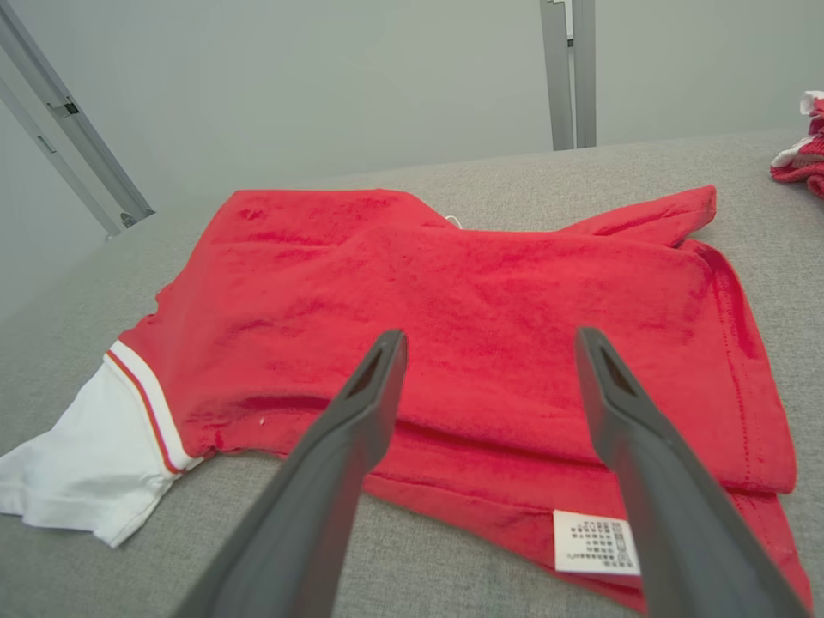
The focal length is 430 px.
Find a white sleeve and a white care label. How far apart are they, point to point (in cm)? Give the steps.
White sleeve: at (84, 479), depth ≈ 22.4 cm
White care label: at (596, 546), depth ≈ 14.5 cm
Offset in the image plane ≈ 25.7 cm
Depth offset = 22.4 - 14.5 = 7.9 cm
Total distance = √(offset in the image plane² + depth offset²) = √(25.7² + 7.9²) = 26.9 cm
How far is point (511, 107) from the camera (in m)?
0.720
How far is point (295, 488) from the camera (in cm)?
6.5
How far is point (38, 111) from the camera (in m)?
0.771
